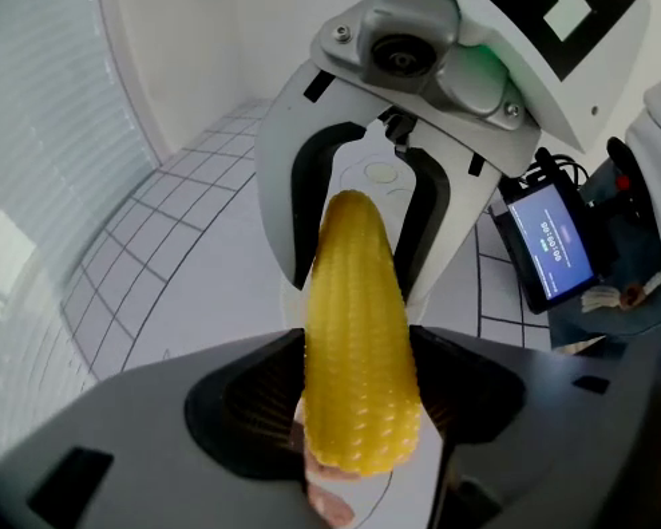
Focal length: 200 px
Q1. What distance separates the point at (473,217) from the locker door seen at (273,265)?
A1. locker door not visible

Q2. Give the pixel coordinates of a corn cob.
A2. (357,334)

